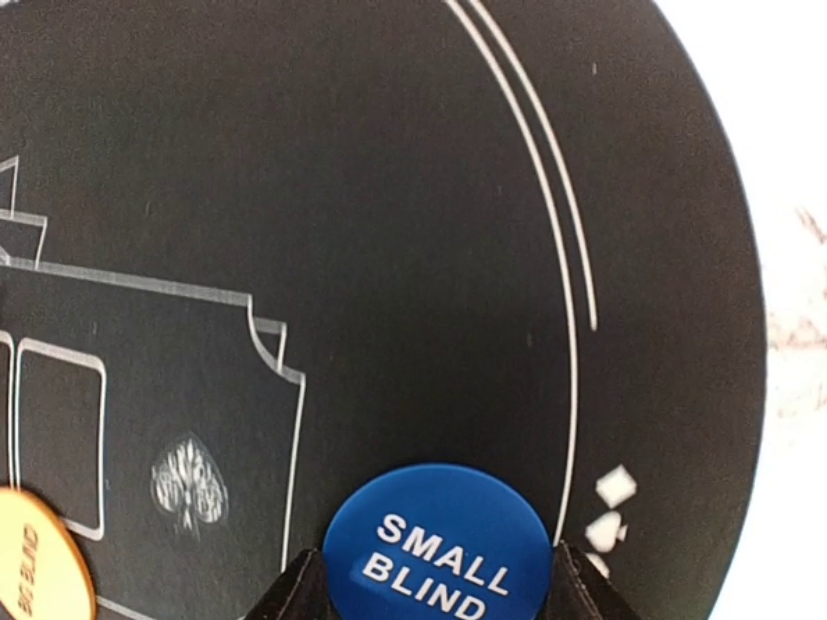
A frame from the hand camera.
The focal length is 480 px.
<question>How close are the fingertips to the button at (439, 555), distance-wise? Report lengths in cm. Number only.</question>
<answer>0.9</answer>
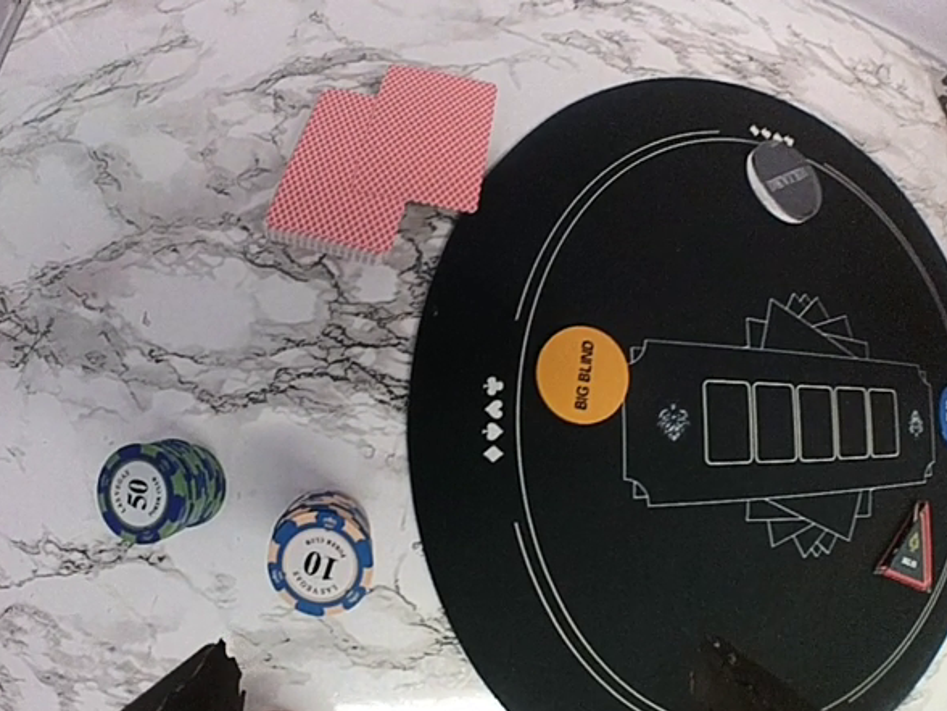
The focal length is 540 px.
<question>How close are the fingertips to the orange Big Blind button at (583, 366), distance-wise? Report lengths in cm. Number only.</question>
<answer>19.6</answer>
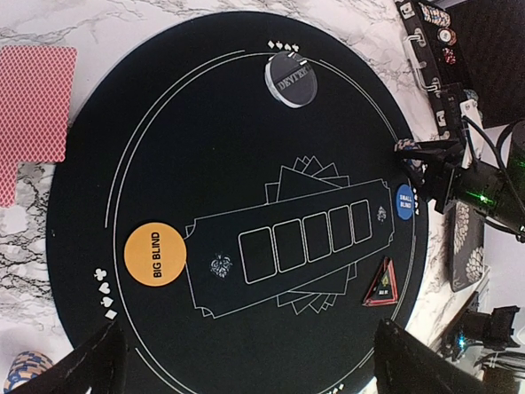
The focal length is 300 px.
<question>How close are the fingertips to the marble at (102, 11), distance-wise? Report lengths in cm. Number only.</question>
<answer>26.6</answer>
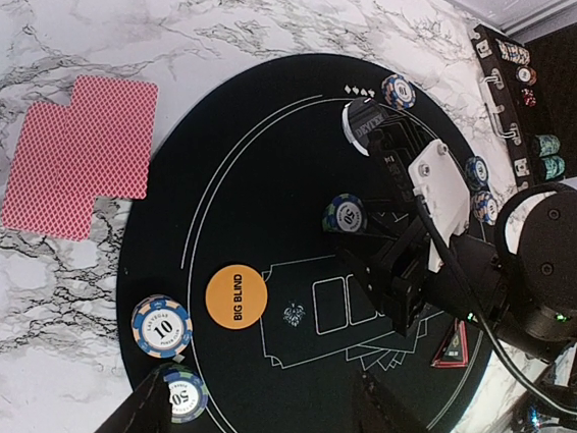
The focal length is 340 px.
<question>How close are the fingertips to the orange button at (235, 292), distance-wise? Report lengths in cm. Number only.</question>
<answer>16.1</answer>
